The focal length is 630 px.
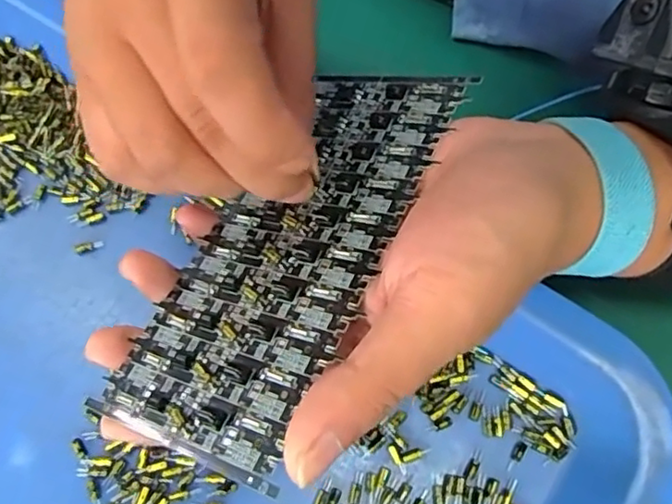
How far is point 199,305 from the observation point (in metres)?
0.221

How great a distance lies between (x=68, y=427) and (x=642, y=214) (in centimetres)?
23.2

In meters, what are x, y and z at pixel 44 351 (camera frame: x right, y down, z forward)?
(-0.126, 0.043, 0.263)

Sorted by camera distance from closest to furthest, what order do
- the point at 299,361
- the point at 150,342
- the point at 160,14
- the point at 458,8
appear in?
the point at 160,14, the point at 299,361, the point at 150,342, the point at 458,8

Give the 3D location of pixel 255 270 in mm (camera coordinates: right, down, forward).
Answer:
(-29, 7, 222)

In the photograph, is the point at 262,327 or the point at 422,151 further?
the point at 422,151

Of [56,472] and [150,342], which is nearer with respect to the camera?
[150,342]

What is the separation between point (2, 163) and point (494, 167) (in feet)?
0.739

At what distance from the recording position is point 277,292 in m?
0.212

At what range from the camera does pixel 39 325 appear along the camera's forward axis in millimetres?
267

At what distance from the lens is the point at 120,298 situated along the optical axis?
0.273 m

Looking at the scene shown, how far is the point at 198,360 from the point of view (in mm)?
205

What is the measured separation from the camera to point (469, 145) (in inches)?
8.57

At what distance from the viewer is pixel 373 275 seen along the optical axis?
0.203 metres

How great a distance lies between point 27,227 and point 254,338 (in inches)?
5.71

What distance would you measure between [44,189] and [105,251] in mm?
43

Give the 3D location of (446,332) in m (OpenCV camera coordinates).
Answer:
(0.031, 0.023, 0.177)

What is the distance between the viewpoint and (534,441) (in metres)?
0.271

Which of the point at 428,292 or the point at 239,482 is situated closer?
the point at 428,292

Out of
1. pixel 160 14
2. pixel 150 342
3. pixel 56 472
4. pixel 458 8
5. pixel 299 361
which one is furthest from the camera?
pixel 458 8

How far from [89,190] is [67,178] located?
0.012 meters

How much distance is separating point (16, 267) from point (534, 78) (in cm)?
27.1

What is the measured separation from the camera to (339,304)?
0.657 feet
